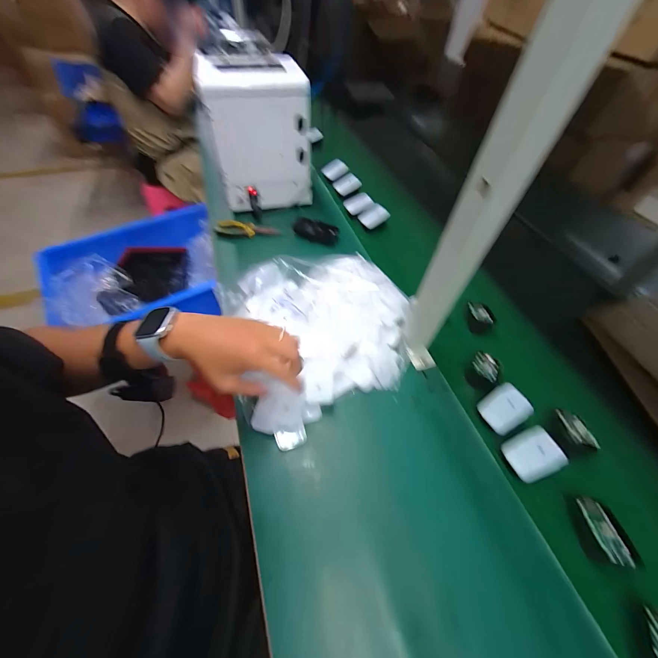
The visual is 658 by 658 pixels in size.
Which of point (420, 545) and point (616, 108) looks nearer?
point (420, 545)

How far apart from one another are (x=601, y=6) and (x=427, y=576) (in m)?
0.525

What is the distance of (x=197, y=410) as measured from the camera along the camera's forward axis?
109.7 cm

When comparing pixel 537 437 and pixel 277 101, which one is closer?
pixel 537 437

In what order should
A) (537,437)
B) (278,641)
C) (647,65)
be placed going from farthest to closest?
(647,65)
(537,437)
(278,641)

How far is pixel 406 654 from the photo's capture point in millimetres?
296

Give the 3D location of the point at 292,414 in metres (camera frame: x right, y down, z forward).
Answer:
(-0.053, 0.127, 0.418)

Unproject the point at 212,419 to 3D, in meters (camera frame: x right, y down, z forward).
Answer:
(-0.452, 0.352, 1.096)

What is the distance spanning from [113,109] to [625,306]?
239.2cm

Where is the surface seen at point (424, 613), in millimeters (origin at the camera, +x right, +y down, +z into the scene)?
(106, 317, 315)

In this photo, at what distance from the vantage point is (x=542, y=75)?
221 mm

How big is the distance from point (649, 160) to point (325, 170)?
1.485 meters

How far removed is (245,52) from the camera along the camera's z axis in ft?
2.092

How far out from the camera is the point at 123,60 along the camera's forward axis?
1.101 m

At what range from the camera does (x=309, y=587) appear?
0.342 meters

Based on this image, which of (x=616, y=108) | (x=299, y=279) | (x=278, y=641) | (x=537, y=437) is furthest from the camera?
(x=616, y=108)

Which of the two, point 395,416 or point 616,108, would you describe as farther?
point 616,108

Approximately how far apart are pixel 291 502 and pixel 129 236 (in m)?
0.920

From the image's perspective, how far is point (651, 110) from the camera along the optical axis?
104.3cm

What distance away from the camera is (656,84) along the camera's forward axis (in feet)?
3.132

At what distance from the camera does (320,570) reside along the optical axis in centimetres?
35.1

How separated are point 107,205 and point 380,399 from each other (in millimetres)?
2714

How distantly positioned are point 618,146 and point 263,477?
1.827 meters
